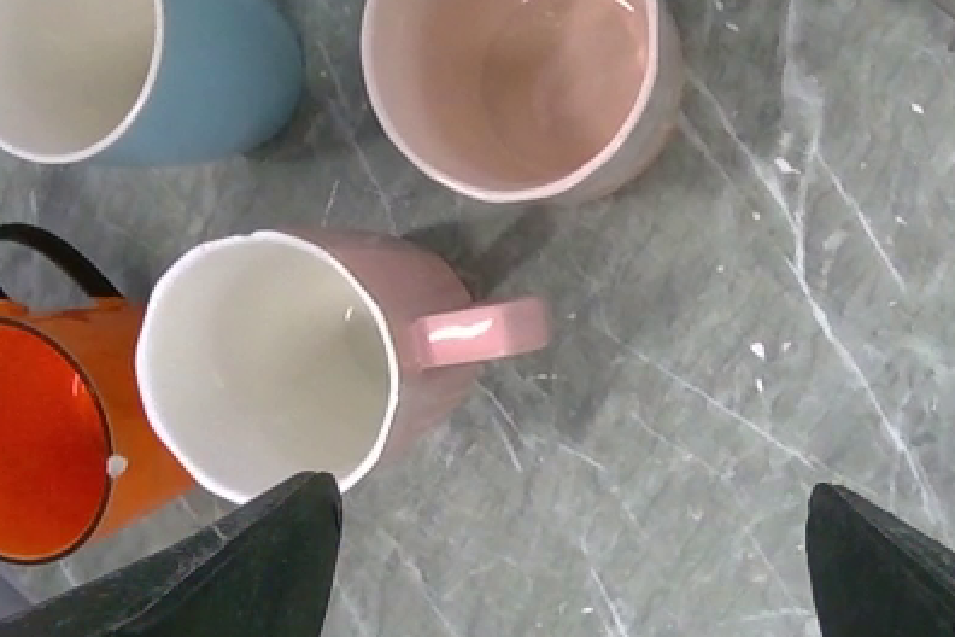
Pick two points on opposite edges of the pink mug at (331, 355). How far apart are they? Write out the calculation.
Real size ≈ 12.4 cm
Opposite edges: (137, 382), (549, 327)
Apparent size = √((549 − 137)² + (382 − 327)²) = 416 px
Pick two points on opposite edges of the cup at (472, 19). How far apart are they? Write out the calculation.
Real size ≈ 8.7 cm
Opposite edges: (362, 31), (662, 1)
Apparent size = √((662 − 362)² + (31 − 1)²) = 301 px
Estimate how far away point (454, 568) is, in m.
0.395
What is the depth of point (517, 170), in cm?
34.2
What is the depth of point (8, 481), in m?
0.363
